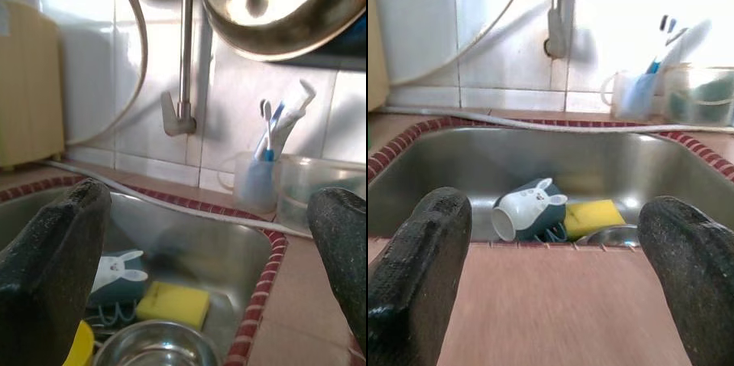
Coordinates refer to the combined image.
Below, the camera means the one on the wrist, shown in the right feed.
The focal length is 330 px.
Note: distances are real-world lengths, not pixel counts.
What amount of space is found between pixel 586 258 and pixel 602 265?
0.037 feet

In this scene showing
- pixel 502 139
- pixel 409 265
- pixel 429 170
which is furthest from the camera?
pixel 502 139

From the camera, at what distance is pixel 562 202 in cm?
49.8

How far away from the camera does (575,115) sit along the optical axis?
57.4cm

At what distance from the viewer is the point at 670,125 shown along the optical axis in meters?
0.519

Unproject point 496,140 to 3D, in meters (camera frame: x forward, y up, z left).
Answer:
(0.524, 0.069, 0.091)

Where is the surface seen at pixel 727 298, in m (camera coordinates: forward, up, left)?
(0.065, -0.023, -0.034)

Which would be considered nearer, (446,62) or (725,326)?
(725,326)

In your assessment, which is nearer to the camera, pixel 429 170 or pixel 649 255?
pixel 649 255

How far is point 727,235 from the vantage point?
0.251 feet

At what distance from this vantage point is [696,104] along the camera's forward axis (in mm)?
495

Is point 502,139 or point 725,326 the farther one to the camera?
point 502,139

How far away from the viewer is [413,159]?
1.420 ft

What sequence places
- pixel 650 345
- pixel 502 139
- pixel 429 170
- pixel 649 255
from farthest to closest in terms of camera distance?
1. pixel 502 139
2. pixel 429 170
3. pixel 650 345
4. pixel 649 255

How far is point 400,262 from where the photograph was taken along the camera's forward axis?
6.2 centimetres

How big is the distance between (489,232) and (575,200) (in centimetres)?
16.2

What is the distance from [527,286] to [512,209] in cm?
27.3

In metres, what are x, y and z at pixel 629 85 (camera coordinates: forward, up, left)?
(0.531, 0.158, -0.126)

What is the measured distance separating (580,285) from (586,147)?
1.196 feet

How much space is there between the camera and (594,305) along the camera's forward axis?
0.181 meters

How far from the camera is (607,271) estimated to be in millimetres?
208

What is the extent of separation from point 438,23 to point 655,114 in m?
0.394
